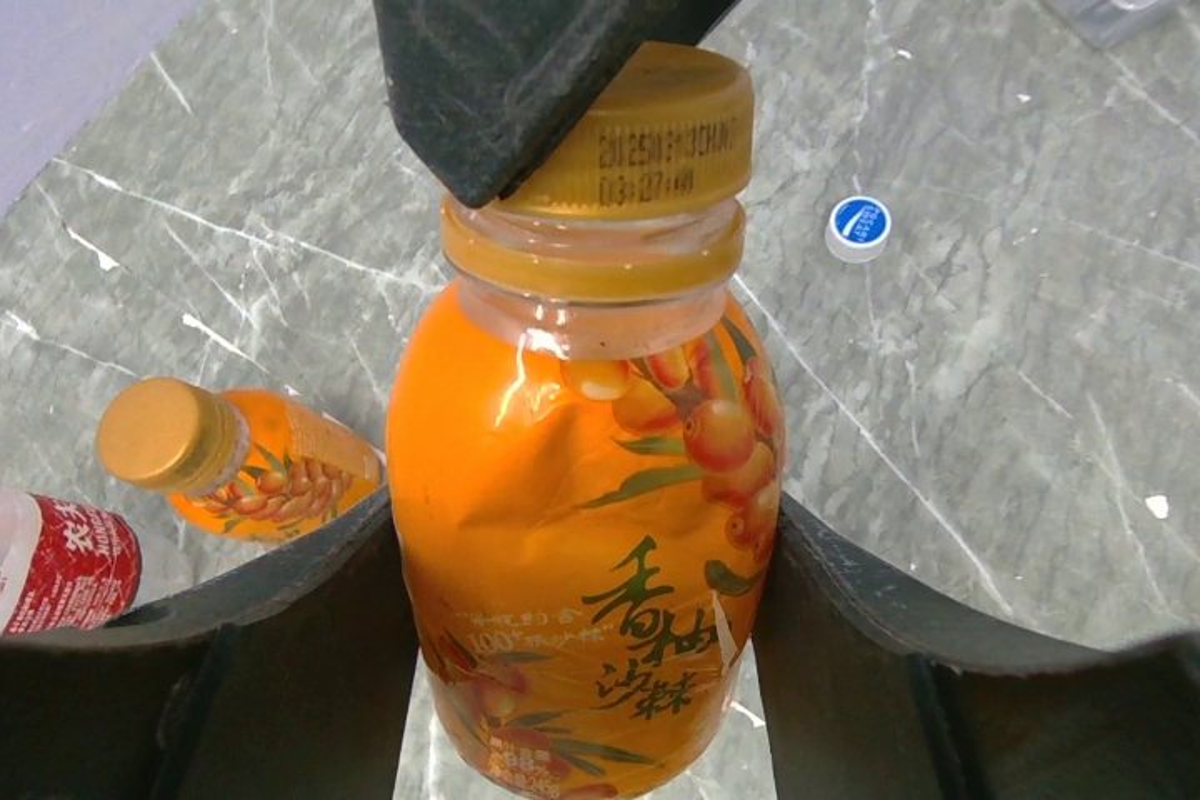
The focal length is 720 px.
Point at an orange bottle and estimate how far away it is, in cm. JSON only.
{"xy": [584, 442], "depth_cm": 8.9}
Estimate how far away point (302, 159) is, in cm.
42.7
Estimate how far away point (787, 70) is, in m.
0.402
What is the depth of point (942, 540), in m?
0.318
